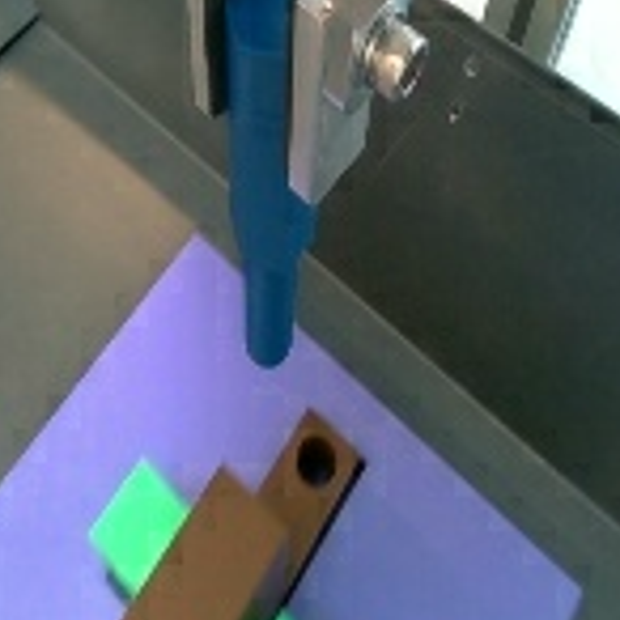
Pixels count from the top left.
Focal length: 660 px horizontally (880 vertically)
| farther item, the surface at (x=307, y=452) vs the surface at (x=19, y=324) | surface at (x=19, y=324) |
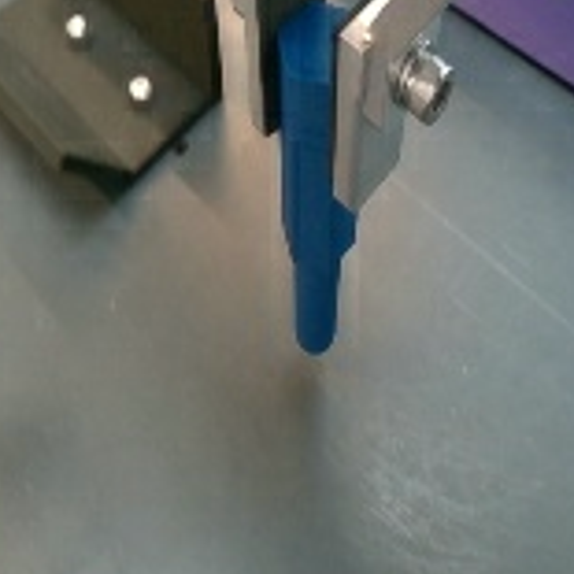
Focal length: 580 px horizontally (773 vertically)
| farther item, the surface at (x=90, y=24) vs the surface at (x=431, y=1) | surface at (x=90, y=24) |
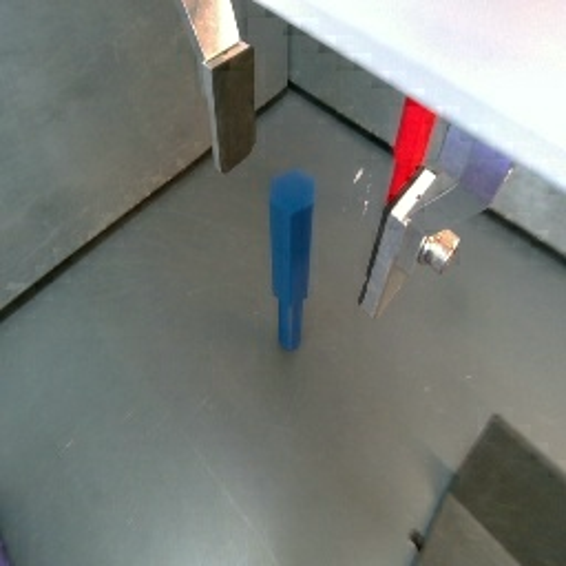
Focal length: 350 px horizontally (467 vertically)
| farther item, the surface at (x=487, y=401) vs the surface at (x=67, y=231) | surface at (x=67, y=231) |
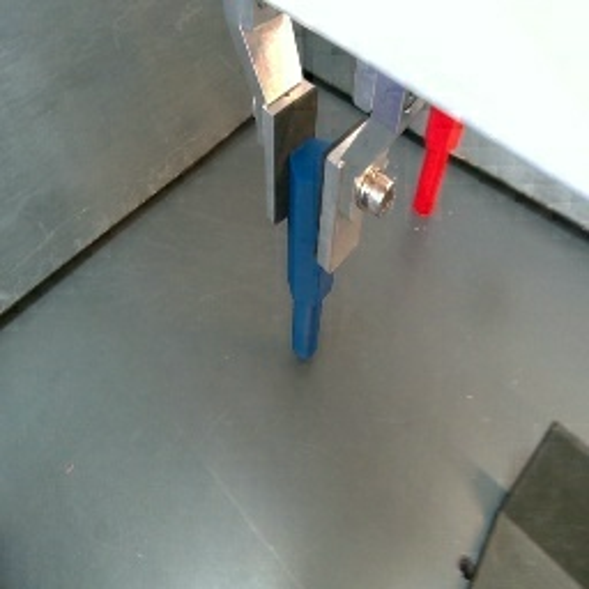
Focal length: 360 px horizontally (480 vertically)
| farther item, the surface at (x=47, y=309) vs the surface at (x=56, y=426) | surface at (x=47, y=309) |
